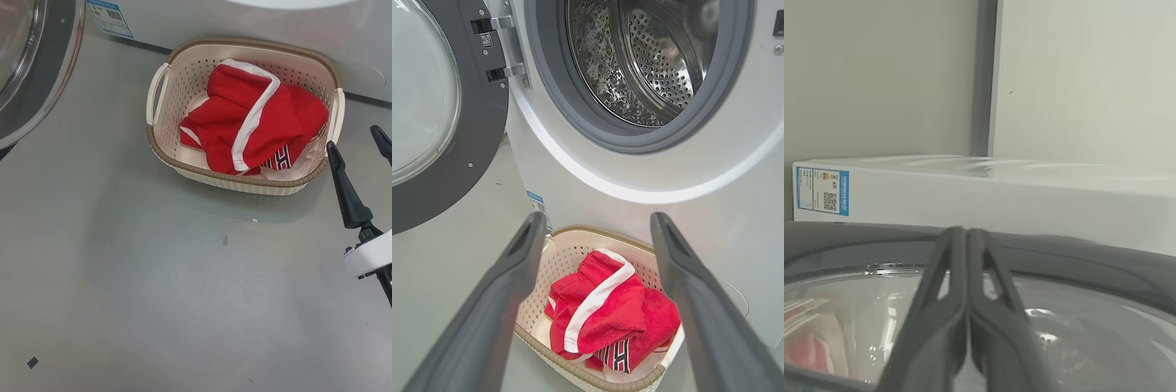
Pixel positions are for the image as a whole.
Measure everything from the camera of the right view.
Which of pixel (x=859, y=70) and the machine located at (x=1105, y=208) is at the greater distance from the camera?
pixel (x=859, y=70)
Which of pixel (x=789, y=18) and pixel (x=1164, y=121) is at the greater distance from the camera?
pixel (x=1164, y=121)
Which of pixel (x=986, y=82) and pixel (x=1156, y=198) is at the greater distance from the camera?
pixel (x=986, y=82)
